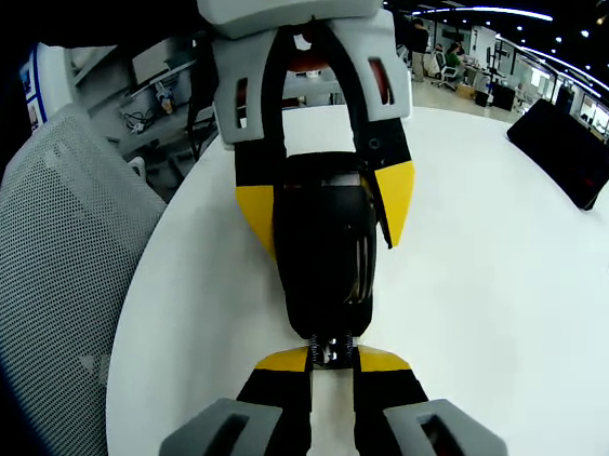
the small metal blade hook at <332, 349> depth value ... 10 cm.
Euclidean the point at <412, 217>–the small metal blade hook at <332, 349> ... 13 cm.
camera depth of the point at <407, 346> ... 11 cm.
